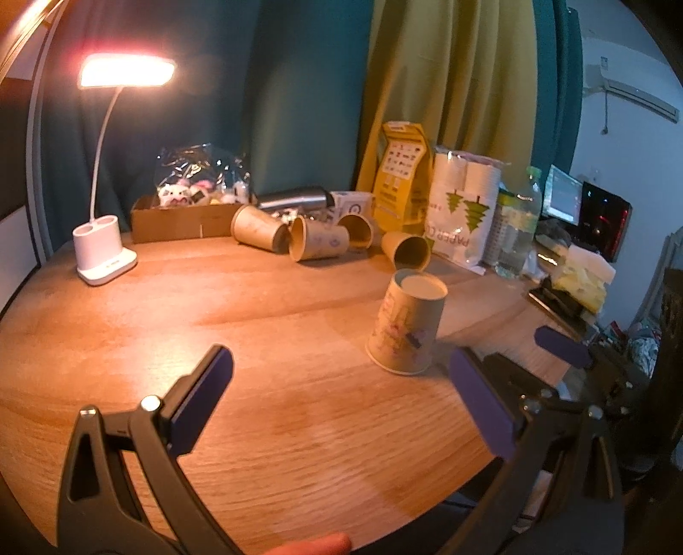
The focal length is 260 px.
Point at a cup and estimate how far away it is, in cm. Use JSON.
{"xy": [406, 326], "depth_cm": 22.1}
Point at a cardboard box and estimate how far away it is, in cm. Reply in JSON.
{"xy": [179, 222], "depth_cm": 41.5}
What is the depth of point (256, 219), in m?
0.421
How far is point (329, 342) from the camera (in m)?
0.270
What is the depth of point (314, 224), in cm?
40.4
